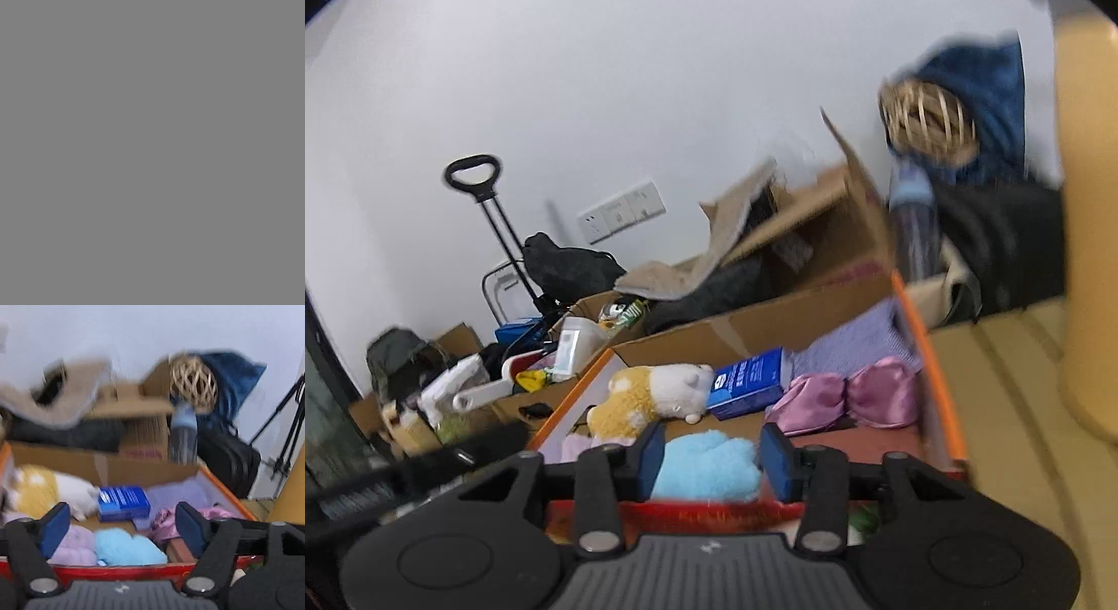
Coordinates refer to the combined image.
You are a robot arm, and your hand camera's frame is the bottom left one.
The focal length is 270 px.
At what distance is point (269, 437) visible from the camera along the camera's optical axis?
1326 mm

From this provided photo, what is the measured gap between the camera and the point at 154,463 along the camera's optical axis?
1.475ft

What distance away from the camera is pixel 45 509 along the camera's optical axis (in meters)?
0.292

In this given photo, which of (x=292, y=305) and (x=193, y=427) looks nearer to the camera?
(x=193, y=427)

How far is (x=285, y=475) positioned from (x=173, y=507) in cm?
92.0

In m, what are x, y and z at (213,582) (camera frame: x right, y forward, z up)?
(0.016, 0.063, -0.033)

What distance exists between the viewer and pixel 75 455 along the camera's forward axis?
15.66 inches

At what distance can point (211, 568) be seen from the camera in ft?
0.230

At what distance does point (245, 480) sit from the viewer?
560 mm

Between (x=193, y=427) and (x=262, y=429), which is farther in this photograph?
(x=262, y=429)

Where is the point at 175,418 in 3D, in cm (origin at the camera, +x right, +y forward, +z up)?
(5.8, 68.4, 10.0)

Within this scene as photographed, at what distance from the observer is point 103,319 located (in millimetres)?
824

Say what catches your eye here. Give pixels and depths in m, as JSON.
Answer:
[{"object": "bottle", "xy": [183, 434], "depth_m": 0.652}, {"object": "orange-rimmed cardboard box", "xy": [219, 488], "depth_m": 0.422}, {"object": "wicker ball", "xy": [192, 384], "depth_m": 0.876}, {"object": "tripod", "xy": [301, 416], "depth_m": 1.024}, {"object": "light blue plush", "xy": [126, 547], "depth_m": 0.286}]

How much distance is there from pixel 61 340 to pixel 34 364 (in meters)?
0.126

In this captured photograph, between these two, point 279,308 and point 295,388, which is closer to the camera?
point 295,388

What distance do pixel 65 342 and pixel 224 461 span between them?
64.5cm

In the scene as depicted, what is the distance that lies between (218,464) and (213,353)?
503 mm

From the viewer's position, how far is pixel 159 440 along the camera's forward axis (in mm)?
633
